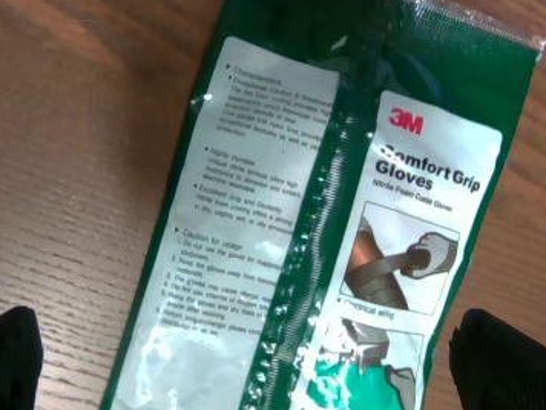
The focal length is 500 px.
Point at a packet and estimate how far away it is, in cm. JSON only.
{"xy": [364, 82], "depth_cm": 20.8}
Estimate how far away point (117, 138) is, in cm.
20.4
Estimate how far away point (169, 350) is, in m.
0.197
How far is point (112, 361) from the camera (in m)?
0.205
